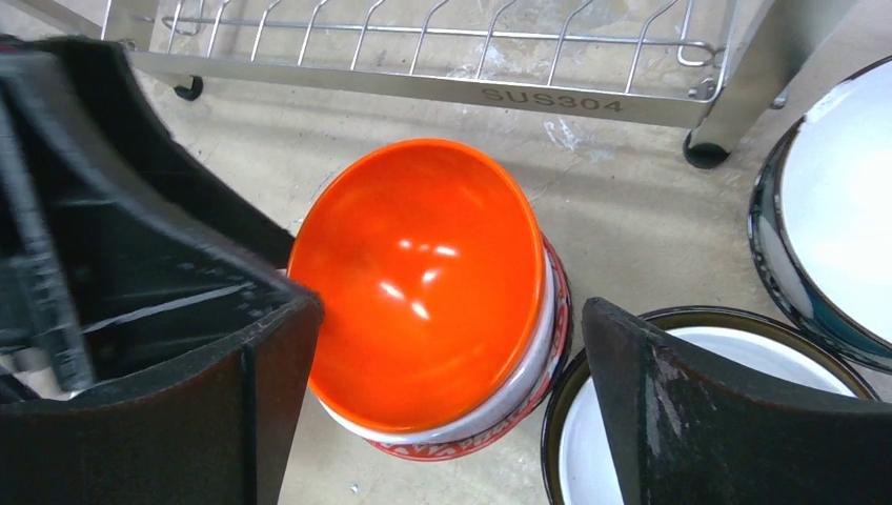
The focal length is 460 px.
**fingertips to the orange bowl at (417, 255), forward component along the gripper's axis only?**
about 0.053 m

**Tell me how far the end effector's fingertips are from the plain white bowl at (506, 399).**
about 0.041 m

**From the wrist camera view, is the orange bowl at (417, 255) on the gripper's left side? Answer yes or no.**
yes

